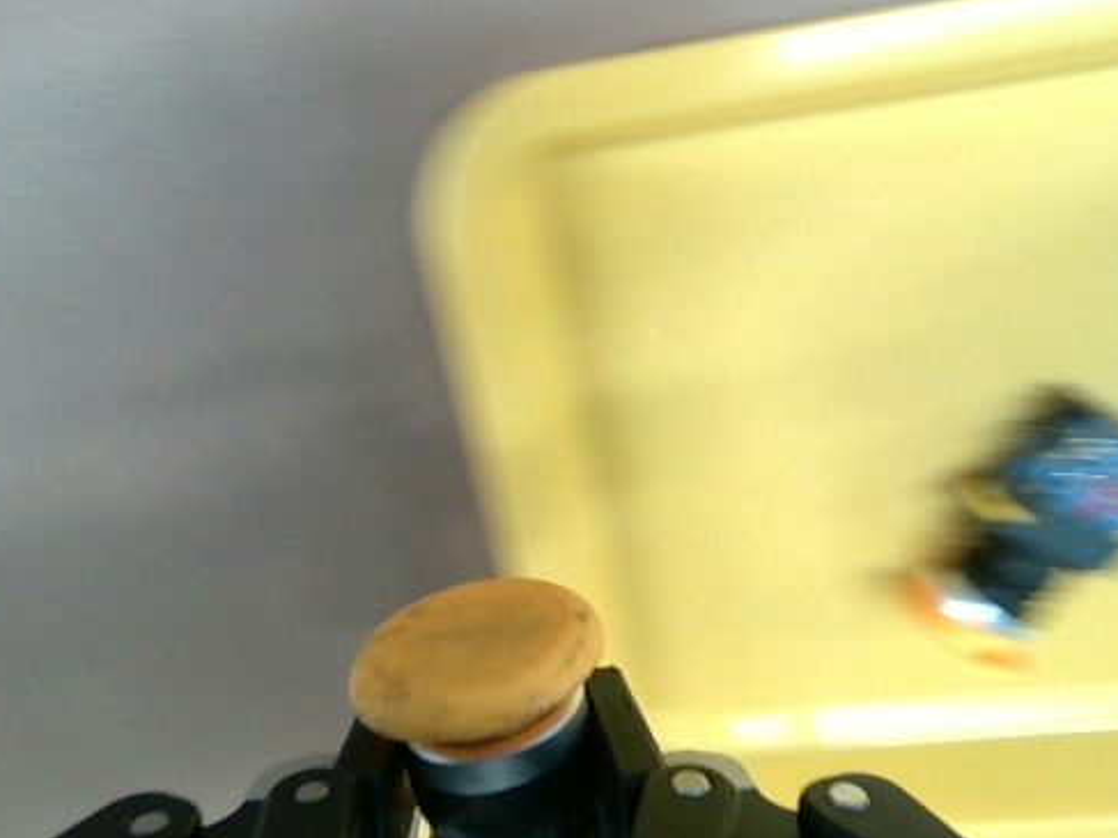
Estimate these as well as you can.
open gripper how much for the round yellow-orange cap at pixel (x=478, y=662) (cm)? Reply in plain English.
For the round yellow-orange cap at pixel (x=478, y=662), the width is 3.6 cm.
For this image, determine the depth of the round yellow-orange cap at pixel (x=478, y=662). [cm] Reply in plain English.
The distance between the camera and the round yellow-orange cap at pixel (x=478, y=662) comes out to 12.6 cm.
